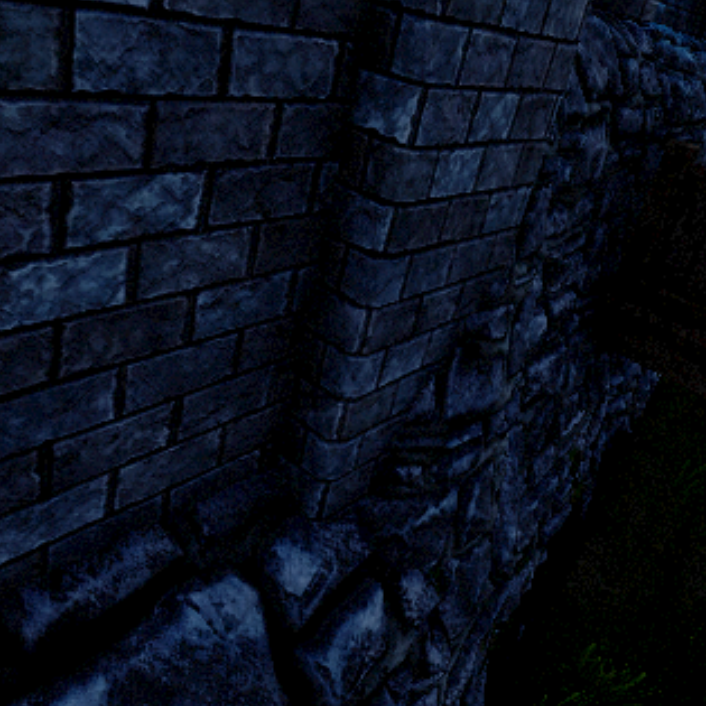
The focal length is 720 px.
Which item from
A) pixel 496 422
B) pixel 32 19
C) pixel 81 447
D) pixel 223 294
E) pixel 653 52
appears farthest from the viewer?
pixel 653 52

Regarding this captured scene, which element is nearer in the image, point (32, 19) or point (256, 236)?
point (32, 19)

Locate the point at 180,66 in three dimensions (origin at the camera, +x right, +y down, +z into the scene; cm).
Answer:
(-42, -70, 170)

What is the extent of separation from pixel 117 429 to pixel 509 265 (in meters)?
1.78

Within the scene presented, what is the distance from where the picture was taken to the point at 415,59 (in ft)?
6.67

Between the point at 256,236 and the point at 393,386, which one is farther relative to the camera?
the point at 393,386

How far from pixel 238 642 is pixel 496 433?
1.52 metres

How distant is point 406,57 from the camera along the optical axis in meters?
2.05

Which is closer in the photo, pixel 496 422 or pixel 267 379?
pixel 267 379

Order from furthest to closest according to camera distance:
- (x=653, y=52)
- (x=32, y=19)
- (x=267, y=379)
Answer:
(x=653, y=52), (x=267, y=379), (x=32, y=19)

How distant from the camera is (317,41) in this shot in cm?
199

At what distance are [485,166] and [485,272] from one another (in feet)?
1.76

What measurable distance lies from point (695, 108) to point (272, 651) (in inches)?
209

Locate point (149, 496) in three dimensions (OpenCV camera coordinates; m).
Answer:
(-0.67, 0.46, 2.41)

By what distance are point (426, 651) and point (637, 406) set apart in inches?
181

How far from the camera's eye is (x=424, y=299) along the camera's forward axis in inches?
105

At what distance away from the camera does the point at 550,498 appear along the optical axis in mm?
5320

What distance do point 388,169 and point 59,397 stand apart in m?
1.16

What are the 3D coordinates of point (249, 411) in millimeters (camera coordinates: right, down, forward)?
(-370, 200, 2605)

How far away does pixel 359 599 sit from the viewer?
291 centimetres

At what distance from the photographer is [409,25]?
6.62ft

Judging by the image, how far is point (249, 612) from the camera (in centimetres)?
248

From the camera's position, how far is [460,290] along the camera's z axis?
2.85 m
